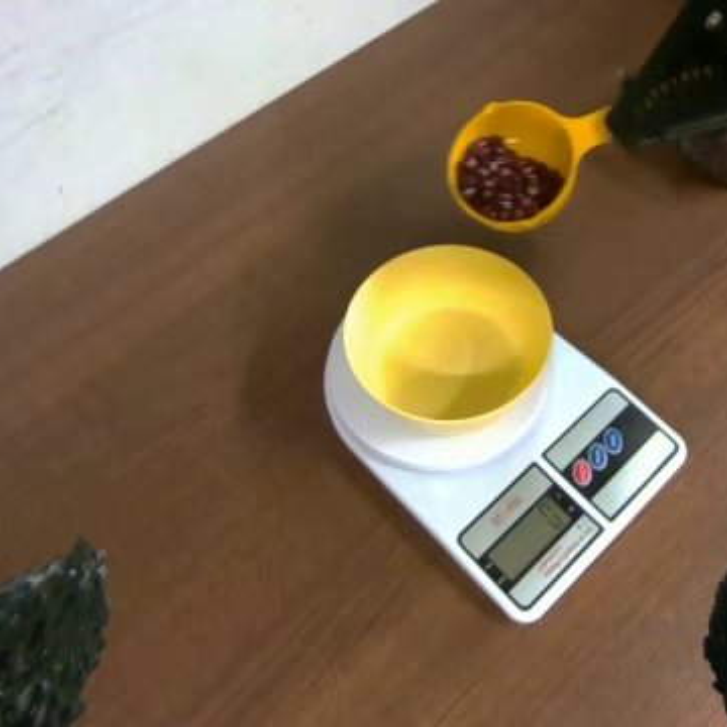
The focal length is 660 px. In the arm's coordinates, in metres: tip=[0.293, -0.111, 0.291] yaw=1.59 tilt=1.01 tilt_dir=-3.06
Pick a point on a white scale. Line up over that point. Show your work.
White scale: pixel (528, 491)
Spot straight below the gripper: (472, 717)
Gap right in the image ≈ 0.037 m
Gap up in the image ≈ 0.118 m
Image right, in the arm's axes = (cos(yaw), sin(yaw)) = (cos(1.59), sin(1.59)) = (-0.019, 1.000)
Image up, in the arm's axes = (-sin(yaw), cos(yaw)) = (-1.000, -0.019)
Move = gap right × image right + gap up × image up = 0.037 × (-0.019, 1.000) + 0.118 × (-1.000, -0.019) = (-0.119, 0.035) m
Target = tip + move = (0.293, -0.111) + (-0.119, 0.035) = (0.174, -0.076) m
Distance to move = √((-0.119)² + 0.035²) = 0.124 m
Lined up to begin with (within 0.02 m)? 0.124 ≥ 0.02, so no
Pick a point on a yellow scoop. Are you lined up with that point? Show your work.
Yellow scoop: pixel (550, 138)
Spot straight below the gripper: (472, 717)
Gap right in the image ≈ 0.052 m
Gap up in the image ≈ 0.249 m
Image right, in the arm's axes = (cos(yaw), sin(yaw)) = (cos(1.59), sin(1.59)) = (-0.019, 1.000)
Image up, in the arm's axes = (-sin(yaw), cos(yaw)) = (-1.000, -0.019)
Move = gap right × image right + gap up × image up = 0.052 × (-0.019, 1.000) + 0.249 × (-1.000, -0.019) = (-0.250, 0.047) m
Target = tip + move = (0.293, -0.111) + (-0.250, 0.047) = (0.043, -0.064) m
Distance to move = √((-0.250)² + 0.047²) = 0.254 m
Lined up (within 0.02 m)? 0.254 ≥ 0.02, so no
